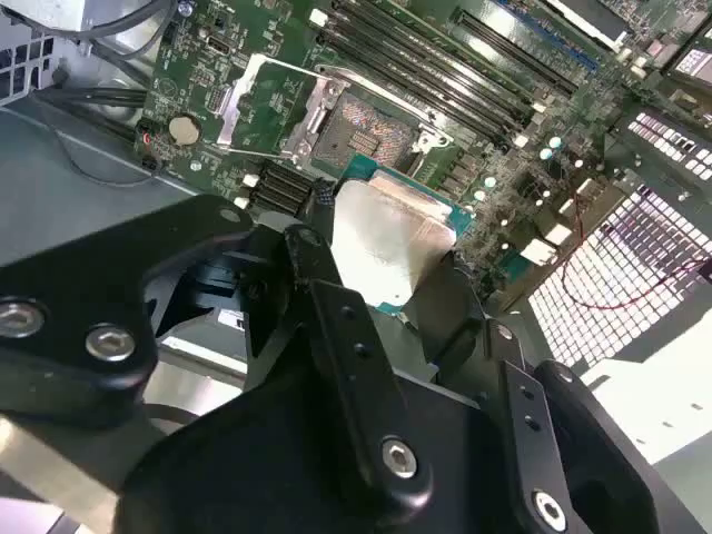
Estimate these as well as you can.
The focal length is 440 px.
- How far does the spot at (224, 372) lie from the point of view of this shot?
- Close to 8.9 inches.
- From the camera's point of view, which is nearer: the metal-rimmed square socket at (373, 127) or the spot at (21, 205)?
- Going with the spot at (21, 205).
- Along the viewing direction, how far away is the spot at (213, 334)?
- Somewhere near 9.3 inches.
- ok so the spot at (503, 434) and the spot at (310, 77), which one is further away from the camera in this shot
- The spot at (310, 77) is more distant.
